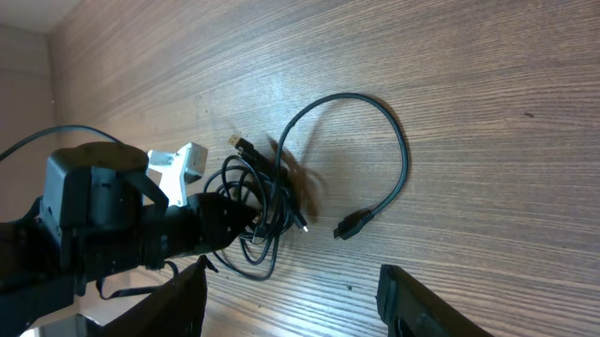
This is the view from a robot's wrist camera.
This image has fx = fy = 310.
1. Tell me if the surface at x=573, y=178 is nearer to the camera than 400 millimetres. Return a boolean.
True
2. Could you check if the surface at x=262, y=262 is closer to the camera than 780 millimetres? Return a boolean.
True
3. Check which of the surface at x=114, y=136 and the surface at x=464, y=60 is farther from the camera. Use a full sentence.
In this photo, of the surface at x=114, y=136 and the surface at x=464, y=60, the more distant one is the surface at x=114, y=136.
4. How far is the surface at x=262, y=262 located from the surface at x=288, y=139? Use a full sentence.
In the real scene, the surface at x=262, y=262 and the surface at x=288, y=139 are separated by 178 millimetres, point to point.
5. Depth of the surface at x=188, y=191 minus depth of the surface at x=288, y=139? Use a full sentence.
Taking the surface at x=288, y=139 as the reference, the surface at x=188, y=191 is farther away by 130 millimetres.
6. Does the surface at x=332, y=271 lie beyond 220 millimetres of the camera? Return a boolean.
True
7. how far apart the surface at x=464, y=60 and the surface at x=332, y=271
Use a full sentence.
As the crow flies, the surface at x=464, y=60 to the surface at x=332, y=271 is 260 millimetres.
